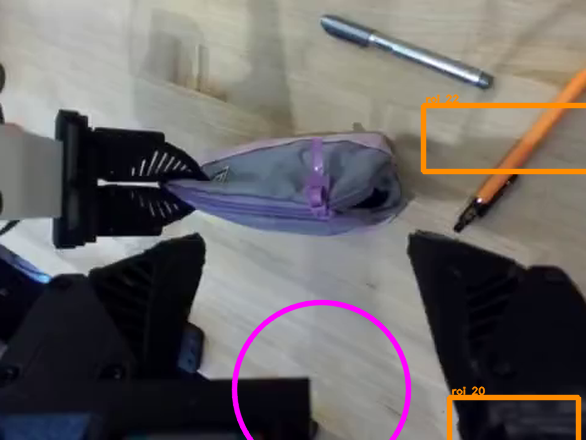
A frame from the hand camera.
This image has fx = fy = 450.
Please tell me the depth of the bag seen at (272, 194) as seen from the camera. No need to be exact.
About 333 mm
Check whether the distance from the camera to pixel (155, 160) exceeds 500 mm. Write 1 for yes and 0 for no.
0
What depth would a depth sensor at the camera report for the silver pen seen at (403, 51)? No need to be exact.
About 338 mm
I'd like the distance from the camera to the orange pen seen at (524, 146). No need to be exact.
About 317 mm
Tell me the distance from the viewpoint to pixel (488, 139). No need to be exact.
About 334 mm
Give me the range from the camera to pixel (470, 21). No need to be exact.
About 316 mm
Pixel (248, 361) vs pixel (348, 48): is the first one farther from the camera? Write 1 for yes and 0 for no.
1
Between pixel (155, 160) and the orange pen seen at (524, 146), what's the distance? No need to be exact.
About 286 mm
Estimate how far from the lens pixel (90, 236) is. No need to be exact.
About 336 mm
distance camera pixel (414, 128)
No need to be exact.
About 360 mm
